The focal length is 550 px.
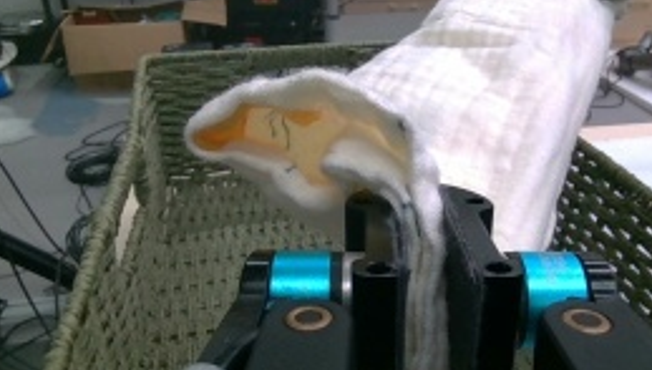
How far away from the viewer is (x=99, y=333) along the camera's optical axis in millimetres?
215

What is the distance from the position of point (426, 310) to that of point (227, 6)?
2.765 meters

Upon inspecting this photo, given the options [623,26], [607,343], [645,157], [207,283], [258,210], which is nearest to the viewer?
[607,343]

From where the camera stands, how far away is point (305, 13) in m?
2.682

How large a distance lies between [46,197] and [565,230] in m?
1.789

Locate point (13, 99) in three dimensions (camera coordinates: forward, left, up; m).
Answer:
(2.457, 1.353, 0.370)

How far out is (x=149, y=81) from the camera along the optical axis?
0.439 metres

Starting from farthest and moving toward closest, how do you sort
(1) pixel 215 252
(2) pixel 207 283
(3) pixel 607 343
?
(1) pixel 215 252
(2) pixel 207 283
(3) pixel 607 343

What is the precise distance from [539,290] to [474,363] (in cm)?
1.4

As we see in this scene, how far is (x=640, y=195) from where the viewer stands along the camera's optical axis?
253 millimetres

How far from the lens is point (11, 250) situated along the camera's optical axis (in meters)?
1.223

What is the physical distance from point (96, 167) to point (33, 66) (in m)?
1.277

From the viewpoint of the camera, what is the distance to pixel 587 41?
0.251 m

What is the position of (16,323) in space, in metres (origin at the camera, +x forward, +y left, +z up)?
(1.339, 0.743, -0.335)

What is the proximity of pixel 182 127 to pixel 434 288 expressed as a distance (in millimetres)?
400

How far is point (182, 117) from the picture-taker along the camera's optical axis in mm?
460

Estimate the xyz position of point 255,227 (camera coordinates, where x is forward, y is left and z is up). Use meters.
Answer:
(0.425, 0.054, -0.033)

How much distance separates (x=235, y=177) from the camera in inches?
19.08

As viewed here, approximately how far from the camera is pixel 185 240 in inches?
16.37

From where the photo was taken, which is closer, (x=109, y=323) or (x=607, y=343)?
(x=607, y=343)

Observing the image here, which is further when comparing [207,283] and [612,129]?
[612,129]

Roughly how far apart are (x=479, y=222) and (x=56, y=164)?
2.101 meters

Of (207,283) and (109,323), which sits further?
(207,283)
